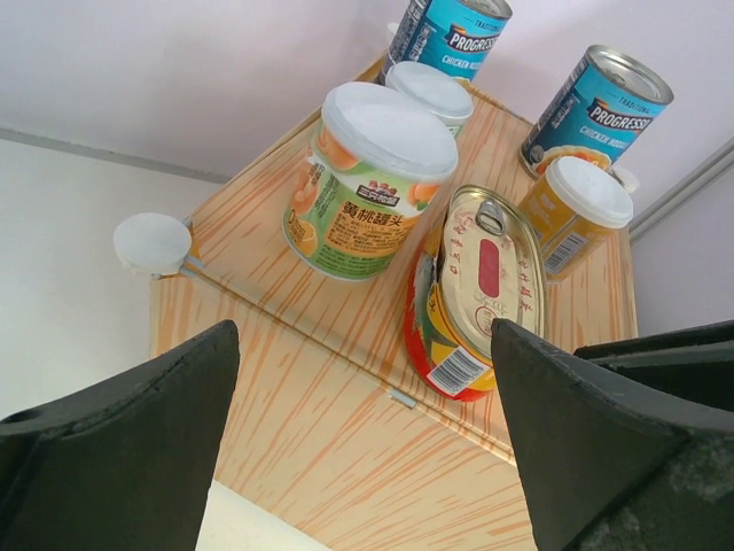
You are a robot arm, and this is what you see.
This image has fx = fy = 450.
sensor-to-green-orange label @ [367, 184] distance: 8.5 in.
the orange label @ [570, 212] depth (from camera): 11.7 in.
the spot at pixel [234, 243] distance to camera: 9.7 in.
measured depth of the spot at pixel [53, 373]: 17.8 in.
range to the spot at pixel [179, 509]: 4.0 in.
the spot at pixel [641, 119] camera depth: 14.9 in.
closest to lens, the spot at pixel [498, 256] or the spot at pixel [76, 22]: The spot at pixel [498, 256].
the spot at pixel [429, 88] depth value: 12.5 in.
